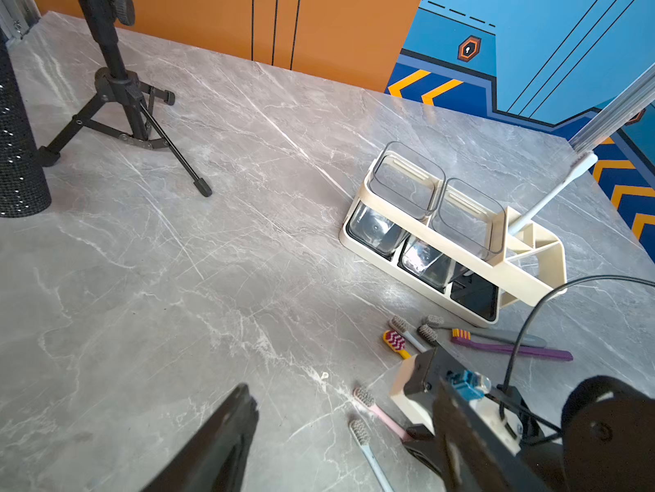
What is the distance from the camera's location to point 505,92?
0.605m

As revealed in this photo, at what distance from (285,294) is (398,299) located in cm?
13.9

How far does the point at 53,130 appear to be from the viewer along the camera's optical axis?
1.129 ft

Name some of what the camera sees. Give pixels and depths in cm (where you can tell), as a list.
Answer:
- white toothbrush [556, 192]
- holder [526, 281]: 26.1 cm

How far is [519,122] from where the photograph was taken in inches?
26.53

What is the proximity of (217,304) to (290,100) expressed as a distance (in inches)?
13.84

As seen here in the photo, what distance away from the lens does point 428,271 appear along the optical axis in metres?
0.345

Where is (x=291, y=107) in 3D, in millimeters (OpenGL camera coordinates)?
(-59, 221, -471)

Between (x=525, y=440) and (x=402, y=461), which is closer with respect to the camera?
(x=525, y=440)

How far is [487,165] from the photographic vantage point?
539 mm

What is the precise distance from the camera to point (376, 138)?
0.488m

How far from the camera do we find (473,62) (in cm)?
54.9

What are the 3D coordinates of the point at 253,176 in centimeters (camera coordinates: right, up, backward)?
(-10.0, 8.9, -38.2)

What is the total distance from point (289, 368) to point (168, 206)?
220 millimetres

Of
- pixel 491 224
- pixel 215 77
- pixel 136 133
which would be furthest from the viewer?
pixel 215 77

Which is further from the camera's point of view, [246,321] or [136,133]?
[136,133]

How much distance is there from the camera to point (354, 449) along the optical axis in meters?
0.256

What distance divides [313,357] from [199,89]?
40.8 centimetres
